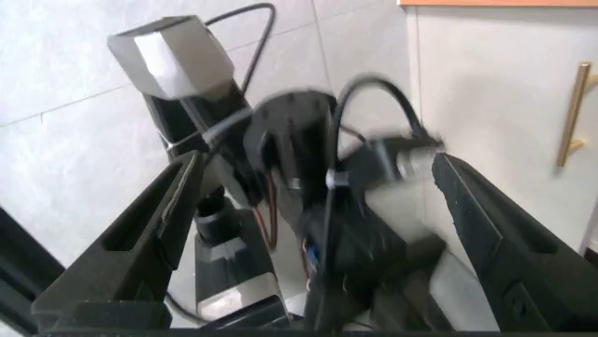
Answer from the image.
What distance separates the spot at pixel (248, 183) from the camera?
Approx. 287 mm.
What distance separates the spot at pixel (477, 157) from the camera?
Approx. 609 mm.
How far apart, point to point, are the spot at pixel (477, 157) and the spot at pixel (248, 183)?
Approx. 523 mm.
